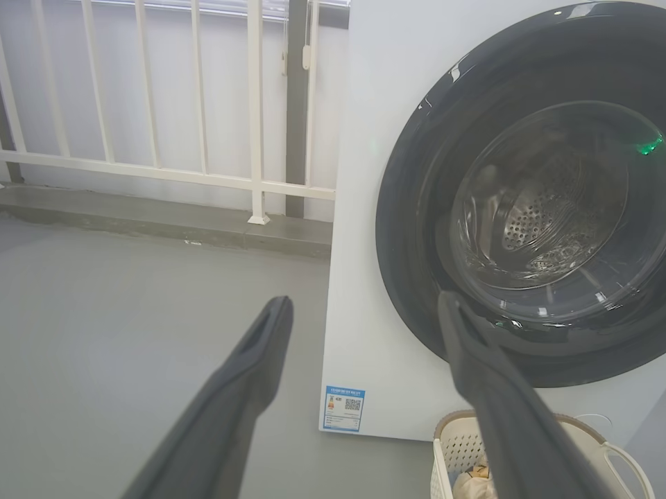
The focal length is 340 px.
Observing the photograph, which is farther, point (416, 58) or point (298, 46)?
point (298, 46)

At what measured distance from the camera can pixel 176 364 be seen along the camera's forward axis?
79.6 cm

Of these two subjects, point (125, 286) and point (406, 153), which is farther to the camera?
point (125, 286)

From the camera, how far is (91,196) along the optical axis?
5.134ft

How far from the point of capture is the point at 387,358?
0.53 m

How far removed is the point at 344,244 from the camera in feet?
1.54

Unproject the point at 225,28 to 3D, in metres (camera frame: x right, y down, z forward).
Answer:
(-0.356, -0.739, 1.208)

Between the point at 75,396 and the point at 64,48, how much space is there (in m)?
1.21

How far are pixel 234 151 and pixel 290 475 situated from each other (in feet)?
3.77

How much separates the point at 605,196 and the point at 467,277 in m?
0.22

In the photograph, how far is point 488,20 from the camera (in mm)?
354

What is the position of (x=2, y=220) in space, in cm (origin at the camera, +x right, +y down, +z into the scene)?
(-129.7, -11.5, 145.8)

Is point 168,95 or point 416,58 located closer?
point 416,58

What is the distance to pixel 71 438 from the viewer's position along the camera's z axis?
0.62 meters

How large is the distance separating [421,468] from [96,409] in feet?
2.03

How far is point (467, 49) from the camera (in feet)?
1.20

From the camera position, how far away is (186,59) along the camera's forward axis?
1261mm

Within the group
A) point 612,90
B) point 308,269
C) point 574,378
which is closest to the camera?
point 612,90

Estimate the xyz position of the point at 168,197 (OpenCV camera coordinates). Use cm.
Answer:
(-70.4, -21.9, 157.3)

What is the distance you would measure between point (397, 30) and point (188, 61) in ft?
3.73

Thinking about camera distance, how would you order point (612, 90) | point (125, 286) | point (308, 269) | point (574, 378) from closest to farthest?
1. point (612, 90)
2. point (574, 378)
3. point (125, 286)
4. point (308, 269)

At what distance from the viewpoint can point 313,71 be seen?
1.20 m

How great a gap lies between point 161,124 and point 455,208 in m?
1.28
